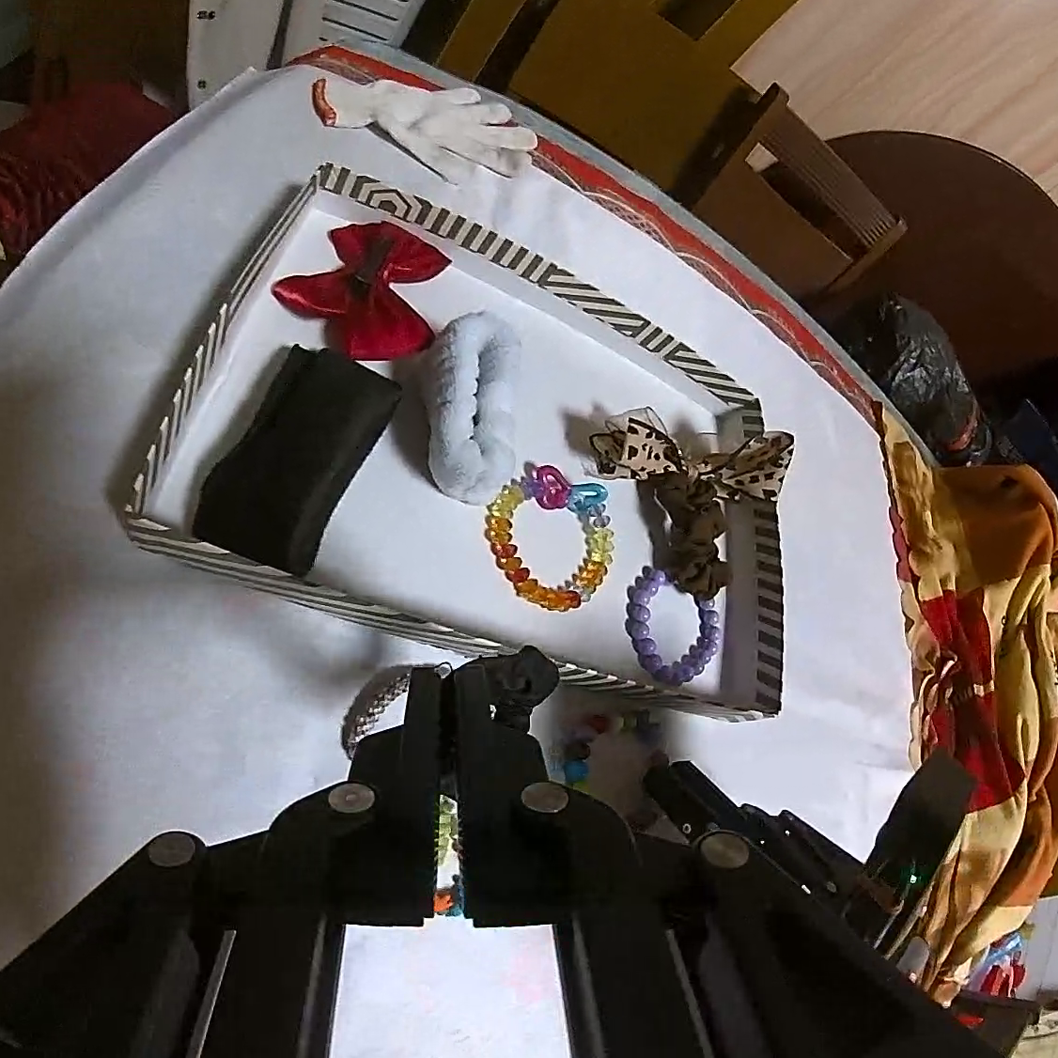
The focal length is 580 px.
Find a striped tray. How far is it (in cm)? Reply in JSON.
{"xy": [222, 561], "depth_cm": 19.2}
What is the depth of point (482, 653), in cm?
22.7
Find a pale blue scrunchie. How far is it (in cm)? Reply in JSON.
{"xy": [474, 403], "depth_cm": 24.2}
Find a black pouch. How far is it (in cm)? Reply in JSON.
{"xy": [290, 469], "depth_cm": 20.8}
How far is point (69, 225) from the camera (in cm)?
23.8
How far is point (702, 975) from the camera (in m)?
0.050
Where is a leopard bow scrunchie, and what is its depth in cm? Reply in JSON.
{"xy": [694, 488], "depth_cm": 32.9}
